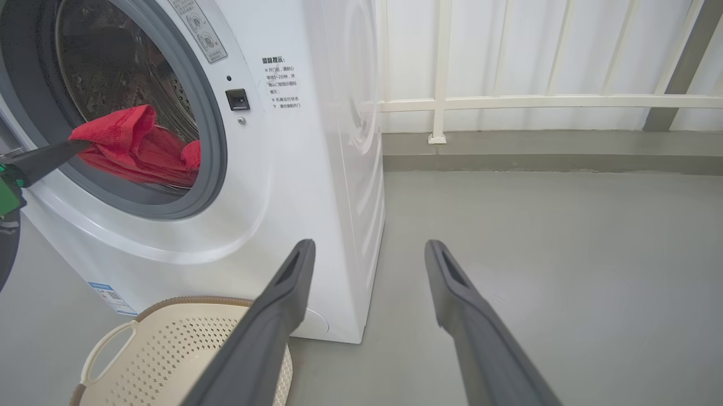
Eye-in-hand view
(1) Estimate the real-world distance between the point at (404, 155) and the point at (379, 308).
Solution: Looks like 0.581 m.
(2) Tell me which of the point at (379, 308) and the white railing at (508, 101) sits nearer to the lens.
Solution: That's the point at (379, 308).
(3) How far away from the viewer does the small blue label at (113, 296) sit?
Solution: Approximately 0.559 m.
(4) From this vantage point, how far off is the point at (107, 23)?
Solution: Somewhere near 0.452 m.
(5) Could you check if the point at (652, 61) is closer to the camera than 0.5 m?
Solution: no
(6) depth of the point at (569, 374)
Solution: 0.419 m, roughly.
